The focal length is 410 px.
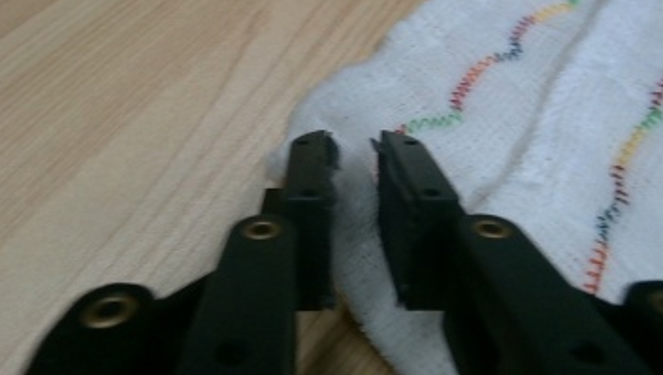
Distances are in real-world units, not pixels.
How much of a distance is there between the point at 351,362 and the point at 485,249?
1.86 inches

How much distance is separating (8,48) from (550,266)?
157 mm

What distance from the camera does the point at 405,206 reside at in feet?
0.261

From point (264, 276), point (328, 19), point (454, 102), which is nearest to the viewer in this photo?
point (264, 276)

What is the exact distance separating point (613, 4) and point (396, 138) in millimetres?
102

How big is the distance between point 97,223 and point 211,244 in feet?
0.100

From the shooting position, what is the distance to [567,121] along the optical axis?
10.9cm

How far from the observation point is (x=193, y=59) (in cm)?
12.6

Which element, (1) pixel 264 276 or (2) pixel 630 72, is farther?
(2) pixel 630 72

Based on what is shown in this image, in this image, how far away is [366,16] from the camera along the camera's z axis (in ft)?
0.451

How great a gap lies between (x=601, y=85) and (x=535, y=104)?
21 mm

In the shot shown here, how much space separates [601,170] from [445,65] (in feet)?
0.165

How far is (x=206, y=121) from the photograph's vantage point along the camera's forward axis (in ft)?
0.387

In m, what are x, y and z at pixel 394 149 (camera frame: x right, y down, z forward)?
(0.014, -0.009, 0.094)

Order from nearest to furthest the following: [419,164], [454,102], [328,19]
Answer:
[419,164], [454,102], [328,19]

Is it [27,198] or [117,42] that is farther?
[117,42]

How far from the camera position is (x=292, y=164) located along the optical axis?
88 millimetres

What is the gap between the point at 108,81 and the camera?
4.76 inches

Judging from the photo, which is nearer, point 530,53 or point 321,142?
point 321,142

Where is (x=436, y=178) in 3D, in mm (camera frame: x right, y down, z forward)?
(21, -2, 83)

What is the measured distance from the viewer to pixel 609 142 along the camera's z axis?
0.356 ft

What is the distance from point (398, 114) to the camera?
111 millimetres

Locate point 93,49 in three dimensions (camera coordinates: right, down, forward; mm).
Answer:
(-75, -43, 125)
